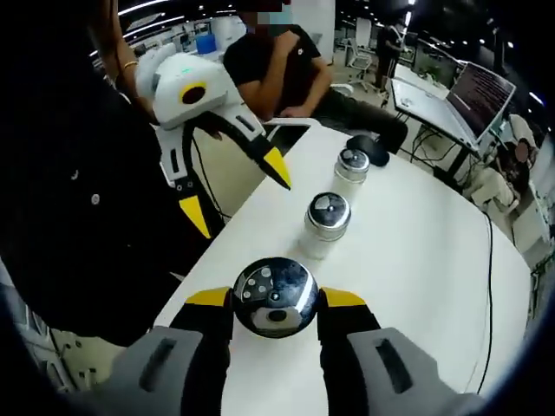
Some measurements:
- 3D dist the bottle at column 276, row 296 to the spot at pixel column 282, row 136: 86cm
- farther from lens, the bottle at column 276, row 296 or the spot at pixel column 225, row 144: the spot at pixel column 225, row 144
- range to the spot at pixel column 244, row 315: 10cm
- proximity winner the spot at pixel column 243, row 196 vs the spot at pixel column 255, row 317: the spot at pixel column 255, row 317
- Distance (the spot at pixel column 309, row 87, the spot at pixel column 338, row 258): 77cm
